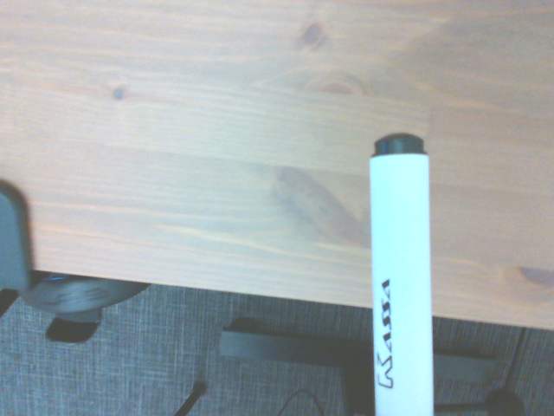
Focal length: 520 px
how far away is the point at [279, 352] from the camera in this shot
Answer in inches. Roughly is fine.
It's roughly 41 in from the lens.

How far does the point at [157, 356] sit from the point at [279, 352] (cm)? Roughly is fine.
approx 25 cm

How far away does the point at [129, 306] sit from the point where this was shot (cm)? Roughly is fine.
Roughly 105 cm from the viewpoint.

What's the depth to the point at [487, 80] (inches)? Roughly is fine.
Its depth is about 11 in.

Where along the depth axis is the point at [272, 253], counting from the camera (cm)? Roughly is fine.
I'd estimate 32 cm.

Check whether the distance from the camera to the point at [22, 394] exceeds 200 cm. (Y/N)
N.

